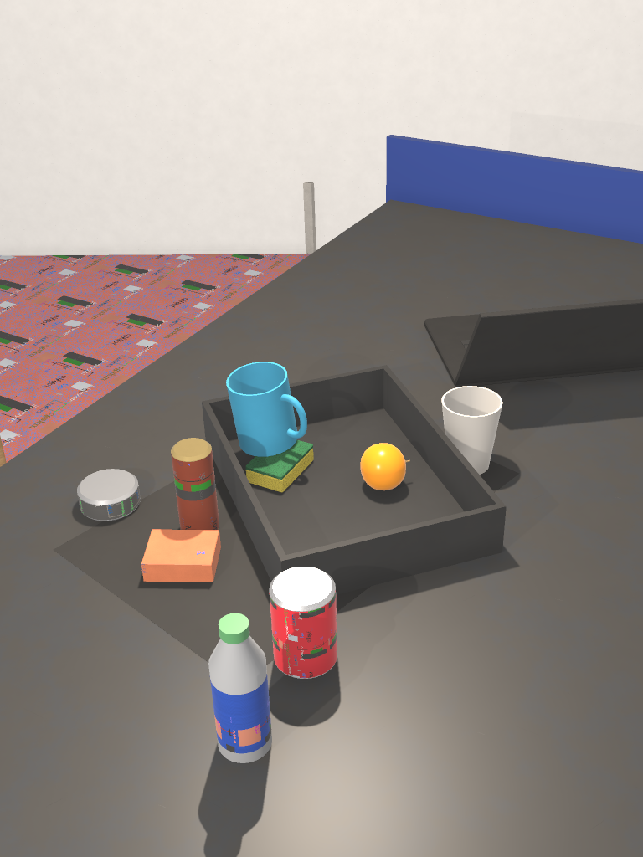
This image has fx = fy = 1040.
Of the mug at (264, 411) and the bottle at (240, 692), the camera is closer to the bottle.
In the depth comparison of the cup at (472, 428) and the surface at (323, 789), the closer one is the surface at (323, 789).
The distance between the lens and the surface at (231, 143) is 4.29 metres.
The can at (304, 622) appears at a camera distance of 1.13 metres.
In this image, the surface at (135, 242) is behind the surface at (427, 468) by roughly 3.02 metres.
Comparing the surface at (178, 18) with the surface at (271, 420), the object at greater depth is the surface at (178, 18).
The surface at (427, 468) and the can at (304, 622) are 0.46 metres apart.
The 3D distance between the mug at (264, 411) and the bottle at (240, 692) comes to 0.52 metres.
